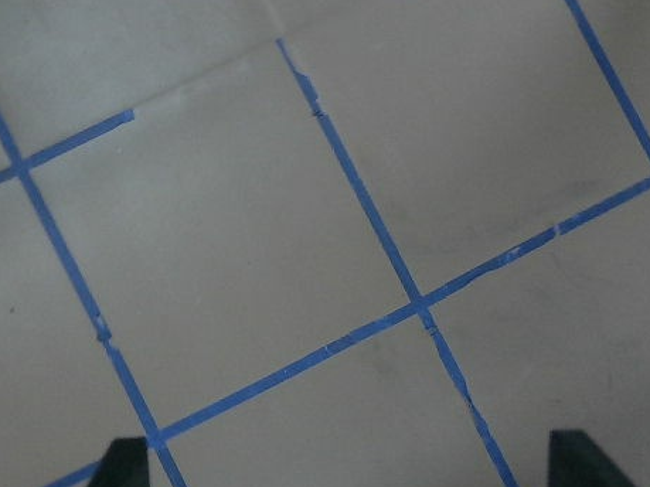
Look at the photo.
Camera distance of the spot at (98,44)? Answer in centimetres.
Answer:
approximately 52.4 centimetres
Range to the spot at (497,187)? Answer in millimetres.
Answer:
approximately 552 millimetres
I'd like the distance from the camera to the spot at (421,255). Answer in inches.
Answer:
approximately 21.5 inches
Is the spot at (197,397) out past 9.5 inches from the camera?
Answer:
yes
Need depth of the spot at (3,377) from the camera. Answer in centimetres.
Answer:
approximately 51.7 centimetres
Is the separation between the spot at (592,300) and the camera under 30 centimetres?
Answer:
no
